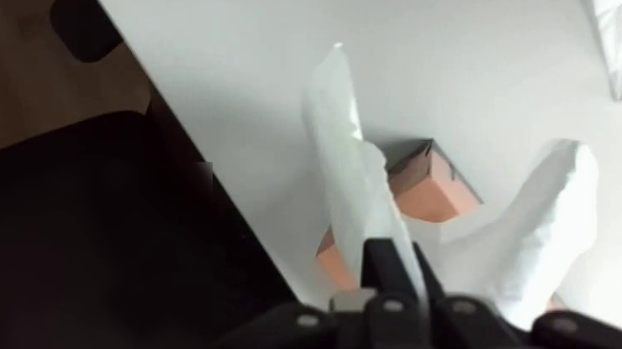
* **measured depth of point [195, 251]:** 78 cm
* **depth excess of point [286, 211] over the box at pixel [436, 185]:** 16 cm
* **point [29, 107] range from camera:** 156 cm
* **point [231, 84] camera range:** 60 cm
